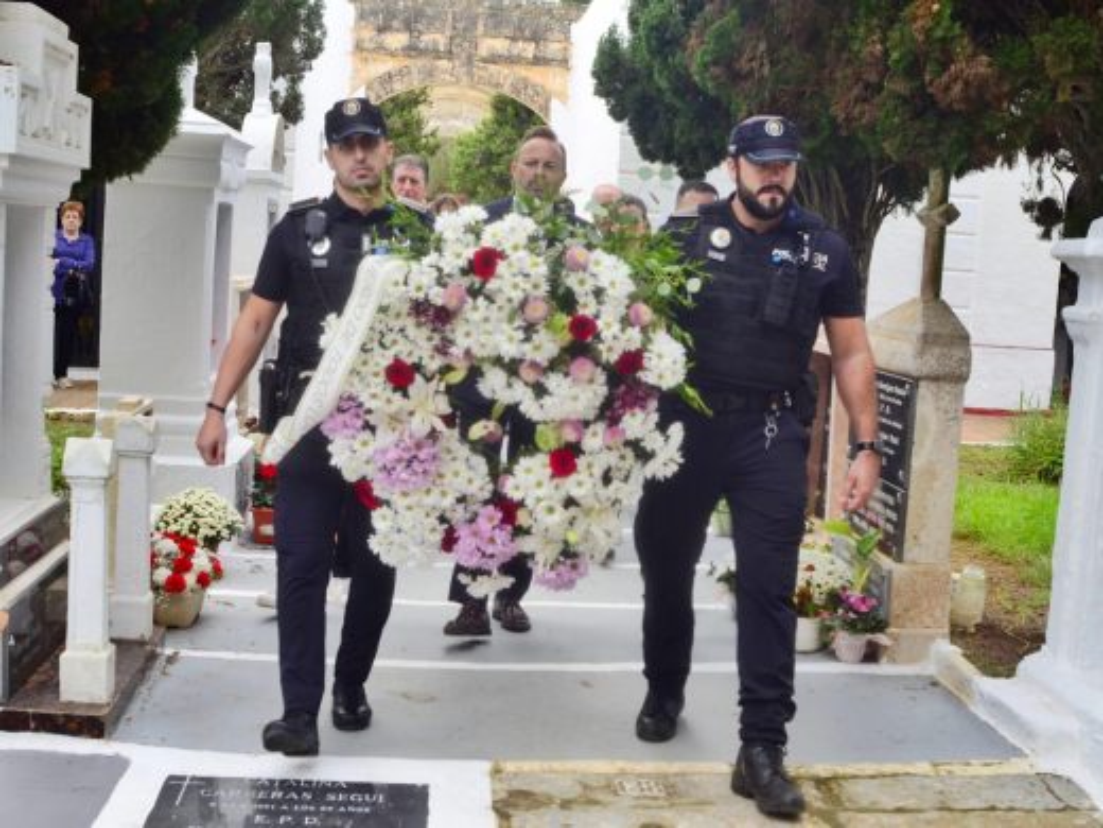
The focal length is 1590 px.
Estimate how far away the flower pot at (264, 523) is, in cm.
807.8
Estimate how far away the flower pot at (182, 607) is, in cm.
621.3
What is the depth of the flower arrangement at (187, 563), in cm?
619.5
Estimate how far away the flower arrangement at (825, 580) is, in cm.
643.4
